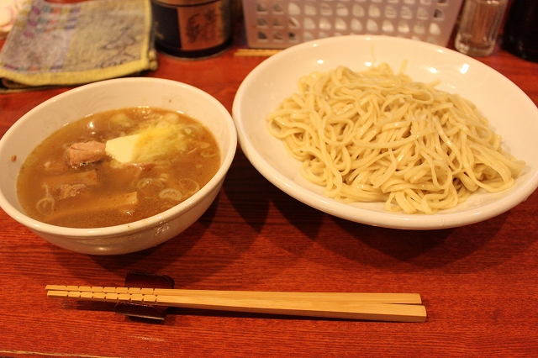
The longest side of the brown broth is approximately 13.8 centimetres.
From the image, the width of the black chopstick rest at 142,307 is estimated at 3.0 centimetres.
At full length, the pork slice at 86,153 measures close to 2.7 centimetres.
Measured end to end, the pile of yellow noodle is approximately 18.6 centimetres.
The estimated depth of the brown broth from the camera is 37.0 centimetres.
From the viewpoint of this photo, the pork slice at 86,153 is 37.8 centimetres away.
